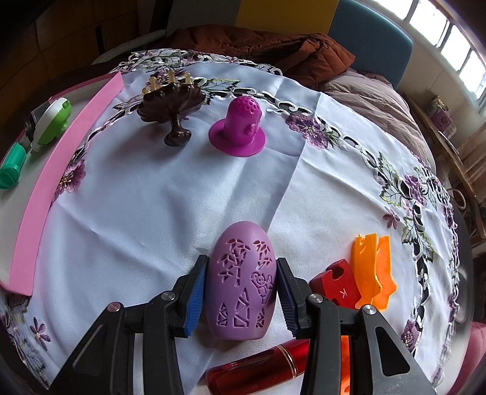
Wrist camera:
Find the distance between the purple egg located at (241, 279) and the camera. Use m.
Around 0.095 metres.
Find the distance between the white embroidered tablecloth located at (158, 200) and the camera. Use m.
Around 0.133 metres.
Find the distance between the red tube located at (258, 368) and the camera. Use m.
Around 0.078 metres.
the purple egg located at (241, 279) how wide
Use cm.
Around 3.9 centimetres.
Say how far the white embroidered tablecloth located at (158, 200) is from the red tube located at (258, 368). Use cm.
Around 13.3 centimetres.
